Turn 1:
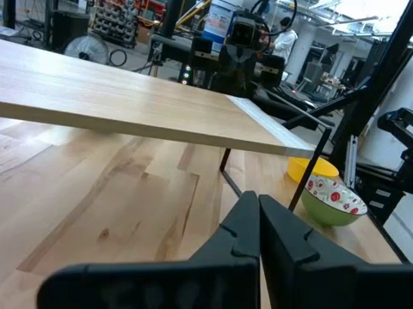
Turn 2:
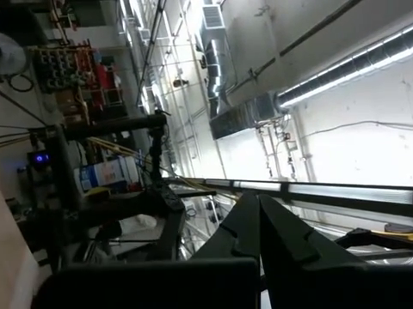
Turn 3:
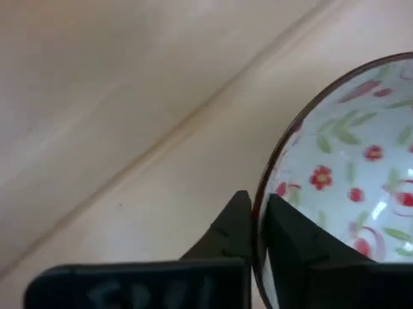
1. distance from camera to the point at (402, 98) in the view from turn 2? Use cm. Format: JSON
{"estimate_cm": 178.9}
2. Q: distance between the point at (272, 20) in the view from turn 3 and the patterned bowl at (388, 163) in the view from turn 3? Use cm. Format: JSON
{"estimate_cm": 8.6}
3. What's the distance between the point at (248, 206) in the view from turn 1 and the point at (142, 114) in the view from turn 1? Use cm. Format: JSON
{"estimate_cm": 20.0}
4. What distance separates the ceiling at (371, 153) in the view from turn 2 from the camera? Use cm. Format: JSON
{"estimate_cm": 210.6}
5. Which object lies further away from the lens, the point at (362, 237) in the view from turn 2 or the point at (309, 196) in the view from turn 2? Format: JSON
{"estimate": "point at (309, 196) in the view from turn 2"}
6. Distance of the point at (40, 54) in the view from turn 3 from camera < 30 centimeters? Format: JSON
{"estimate": true}
